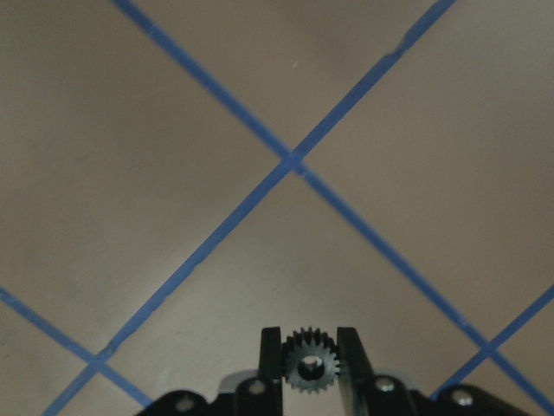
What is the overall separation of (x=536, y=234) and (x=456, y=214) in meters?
0.071

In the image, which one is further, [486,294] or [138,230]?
[486,294]

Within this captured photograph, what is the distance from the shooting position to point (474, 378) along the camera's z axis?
0.355 m

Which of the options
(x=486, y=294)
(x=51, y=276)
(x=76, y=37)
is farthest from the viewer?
(x=486, y=294)

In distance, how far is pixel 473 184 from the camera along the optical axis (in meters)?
0.319

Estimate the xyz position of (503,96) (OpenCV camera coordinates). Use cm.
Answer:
(17.1, -8.5, 30.6)

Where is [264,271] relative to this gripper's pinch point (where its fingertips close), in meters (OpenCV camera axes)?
(-0.023, -0.006, 0.165)

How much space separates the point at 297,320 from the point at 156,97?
20.7 centimetres

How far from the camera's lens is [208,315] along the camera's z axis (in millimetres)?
331

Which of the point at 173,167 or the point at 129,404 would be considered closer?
the point at 173,167

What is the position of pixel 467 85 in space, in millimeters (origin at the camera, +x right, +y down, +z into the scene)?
(143, -93, 303)

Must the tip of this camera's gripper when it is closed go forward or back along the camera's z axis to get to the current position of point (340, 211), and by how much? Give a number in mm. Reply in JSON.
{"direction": "forward", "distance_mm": 158}

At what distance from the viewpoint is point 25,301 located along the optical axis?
1.054 feet

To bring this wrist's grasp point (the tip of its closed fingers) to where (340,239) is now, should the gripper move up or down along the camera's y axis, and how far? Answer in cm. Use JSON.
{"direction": "up", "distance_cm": 3.2}

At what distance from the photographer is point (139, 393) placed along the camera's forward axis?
0.342 metres

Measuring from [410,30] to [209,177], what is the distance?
0.183 meters

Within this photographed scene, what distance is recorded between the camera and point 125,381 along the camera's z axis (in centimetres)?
34.0

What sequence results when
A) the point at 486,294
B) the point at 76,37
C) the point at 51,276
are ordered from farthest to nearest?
the point at 486,294 → the point at 51,276 → the point at 76,37

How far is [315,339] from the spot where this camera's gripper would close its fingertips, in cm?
2.1

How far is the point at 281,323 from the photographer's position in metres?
0.335

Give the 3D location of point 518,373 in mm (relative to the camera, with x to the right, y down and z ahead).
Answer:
(213, 147, 356)

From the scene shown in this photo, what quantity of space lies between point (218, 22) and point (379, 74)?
12.2 cm

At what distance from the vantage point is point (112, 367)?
1.104ft

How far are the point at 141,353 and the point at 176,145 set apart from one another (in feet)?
0.575

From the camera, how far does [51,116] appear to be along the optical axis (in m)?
0.293

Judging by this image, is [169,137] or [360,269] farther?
[360,269]

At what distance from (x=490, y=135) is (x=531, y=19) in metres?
0.088
